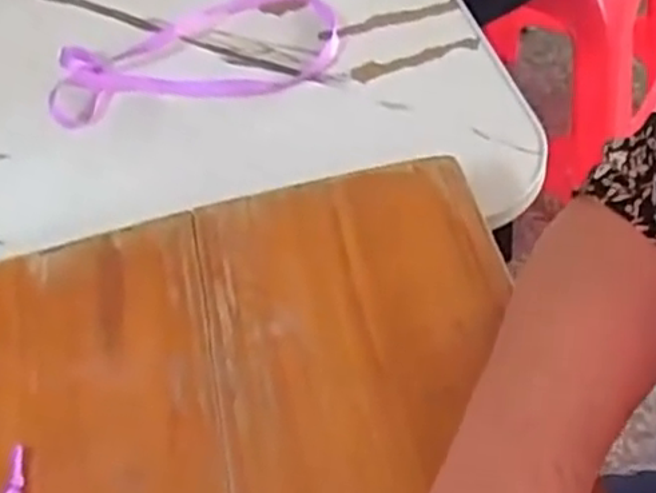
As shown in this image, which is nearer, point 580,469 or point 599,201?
point 580,469

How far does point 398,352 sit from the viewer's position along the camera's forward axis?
1.248 feet

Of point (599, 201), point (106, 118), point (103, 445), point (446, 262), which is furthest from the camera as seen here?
point (106, 118)

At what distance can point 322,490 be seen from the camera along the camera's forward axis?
1.149 ft

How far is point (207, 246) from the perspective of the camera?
1.423 ft

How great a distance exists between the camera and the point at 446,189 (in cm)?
44.4

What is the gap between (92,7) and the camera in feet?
2.15

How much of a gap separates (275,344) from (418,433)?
3.17 inches

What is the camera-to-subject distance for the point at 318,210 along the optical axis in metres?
0.44

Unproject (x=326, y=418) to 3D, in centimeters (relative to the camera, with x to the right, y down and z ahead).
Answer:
(0.1, 7.4, 36.8)

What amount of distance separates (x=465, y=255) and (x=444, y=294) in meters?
0.03

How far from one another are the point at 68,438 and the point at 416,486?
149mm

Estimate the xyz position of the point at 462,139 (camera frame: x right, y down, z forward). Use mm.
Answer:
(86, -67, 522)

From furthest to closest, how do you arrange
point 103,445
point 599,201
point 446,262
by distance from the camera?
point 446,262
point 103,445
point 599,201

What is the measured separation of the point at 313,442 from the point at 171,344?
0.275 ft

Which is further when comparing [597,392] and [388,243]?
[388,243]

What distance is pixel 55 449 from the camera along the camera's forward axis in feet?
1.24

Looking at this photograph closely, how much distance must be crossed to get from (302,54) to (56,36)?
0.17 metres

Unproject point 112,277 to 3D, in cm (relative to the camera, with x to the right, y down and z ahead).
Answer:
(-10.2, 1.5, 43.0)

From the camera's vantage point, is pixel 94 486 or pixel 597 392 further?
pixel 94 486

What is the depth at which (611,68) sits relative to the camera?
117.0 cm

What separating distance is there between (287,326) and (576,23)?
84.3 centimetres

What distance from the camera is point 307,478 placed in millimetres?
354
